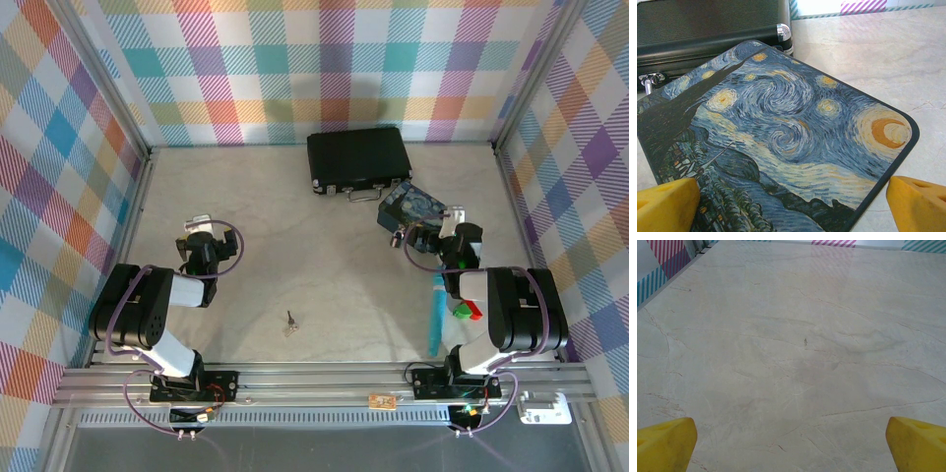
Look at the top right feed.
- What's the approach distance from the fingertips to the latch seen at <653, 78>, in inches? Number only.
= 7.1
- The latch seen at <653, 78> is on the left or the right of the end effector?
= left
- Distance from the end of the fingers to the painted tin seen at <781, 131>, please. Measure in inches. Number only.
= 1.4
